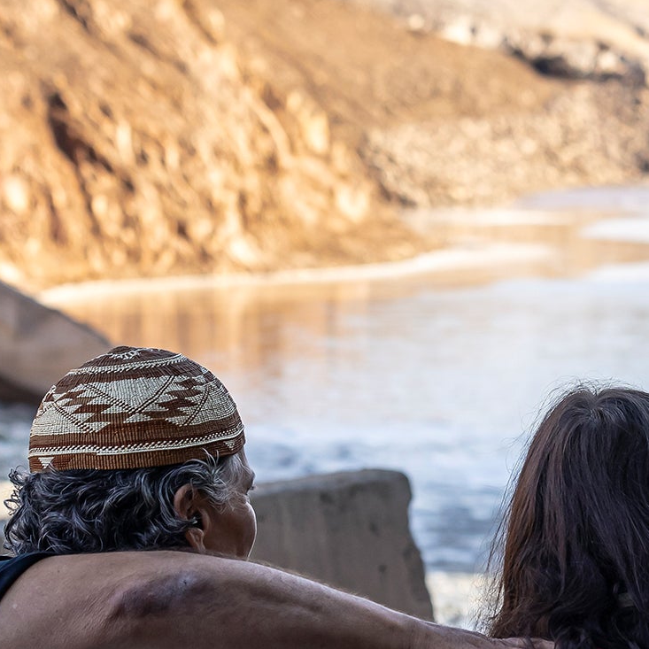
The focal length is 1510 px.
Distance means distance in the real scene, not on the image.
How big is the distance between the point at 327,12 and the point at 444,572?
1342 inches

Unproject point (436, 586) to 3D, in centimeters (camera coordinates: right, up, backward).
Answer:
(52, -122, -698)

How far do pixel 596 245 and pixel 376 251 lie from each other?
3.90 meters

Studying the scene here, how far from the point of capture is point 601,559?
1.79m

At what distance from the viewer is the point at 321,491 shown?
15.6 feet

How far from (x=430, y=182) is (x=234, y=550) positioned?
31.7 metres

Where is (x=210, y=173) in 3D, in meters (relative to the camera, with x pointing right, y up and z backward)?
(-1.70, 2.25, -22.48)

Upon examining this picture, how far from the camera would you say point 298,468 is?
9684 mm

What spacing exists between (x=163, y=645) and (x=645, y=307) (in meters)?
15.6

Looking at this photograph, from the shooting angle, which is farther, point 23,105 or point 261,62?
point 261,62

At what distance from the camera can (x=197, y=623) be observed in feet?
5.56

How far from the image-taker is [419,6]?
4383 centimetres

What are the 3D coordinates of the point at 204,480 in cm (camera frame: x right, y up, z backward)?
(-15, -19, -183)

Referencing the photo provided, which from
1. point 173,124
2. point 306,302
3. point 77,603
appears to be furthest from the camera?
point 173,124

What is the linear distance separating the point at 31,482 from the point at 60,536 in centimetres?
8

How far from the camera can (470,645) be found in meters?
1.81

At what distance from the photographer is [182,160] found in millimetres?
22299

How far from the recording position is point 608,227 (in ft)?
92.0

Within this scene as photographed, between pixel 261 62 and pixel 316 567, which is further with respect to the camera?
pixel 261 62

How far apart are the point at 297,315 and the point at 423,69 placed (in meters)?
22.4

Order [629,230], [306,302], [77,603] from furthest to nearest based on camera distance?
[629,230] > [306,302] > [77,603]

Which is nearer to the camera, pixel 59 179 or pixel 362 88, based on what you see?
pixel 59 179

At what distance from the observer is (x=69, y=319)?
11.6 metres
